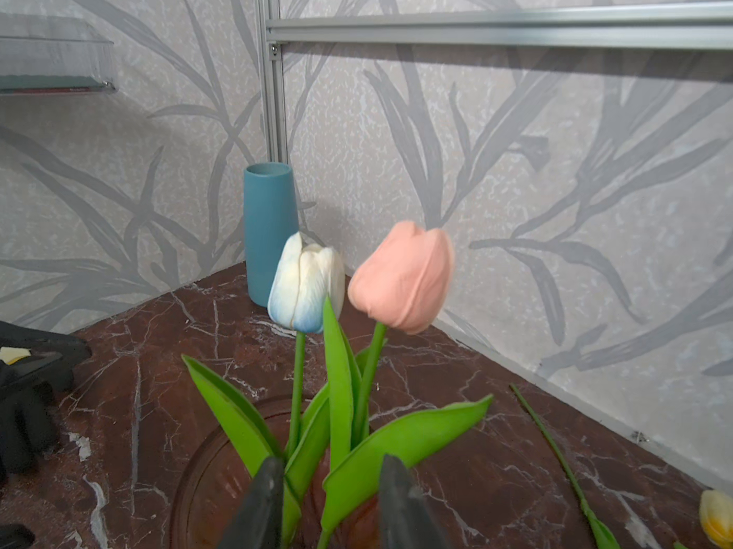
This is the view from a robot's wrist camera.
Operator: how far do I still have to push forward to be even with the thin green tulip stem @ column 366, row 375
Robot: 6.5 centimetres
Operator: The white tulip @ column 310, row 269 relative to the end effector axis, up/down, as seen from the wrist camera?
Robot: 1.5 centimetres up
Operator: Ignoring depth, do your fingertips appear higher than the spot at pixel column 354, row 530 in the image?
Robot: yes
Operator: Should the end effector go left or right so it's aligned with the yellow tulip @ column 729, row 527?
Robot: right
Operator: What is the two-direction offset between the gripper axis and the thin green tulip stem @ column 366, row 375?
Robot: 1.6 centimetres right, then 2.8 centimetres down
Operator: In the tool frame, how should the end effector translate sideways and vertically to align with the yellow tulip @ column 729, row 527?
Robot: 34.4 centimetres right, then 23.4 centimetres down
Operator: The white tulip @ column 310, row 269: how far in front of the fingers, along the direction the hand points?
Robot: 8.4 centimetres
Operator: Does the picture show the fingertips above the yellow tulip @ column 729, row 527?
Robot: yes
